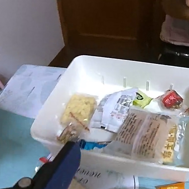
Q: For this image, determine the depth of the blue table at x=5, y=155.
1) 2290 millimeters
2) 718 millimeters
3) 402 millimeters
4) 1282 millimeters
A: 3) 402 millimeters
Q: what is distance of pixel x=22, y=101 to the camera
1) 515 millimeters
2) 1438 millimeters
3) 309 millimeters
4) 861 millimeters
A: 1) 515 millimeters
Q: Hey, which is nearer the camera, pixel x=43, y=79 or pixel x=53, y=35?
1) pixel x=53, y=35
2) pixel x=43, y=79
A: 2) pixel x=43, y=79
Q: So how far away from us is pixel x=9, y=44 in this picture?
1) 4047 millimeters
2) 1742 millimeters
3) 1143 millimeters
4) 2655 millimeters
A: 3) 1143 millimeters
Q: Give me the depth of pixel x=72, y=19.
1) 1590 millimeters
2) 2783 millimeters
3) 4872 millimeters
A: 1) 1590 millimeters
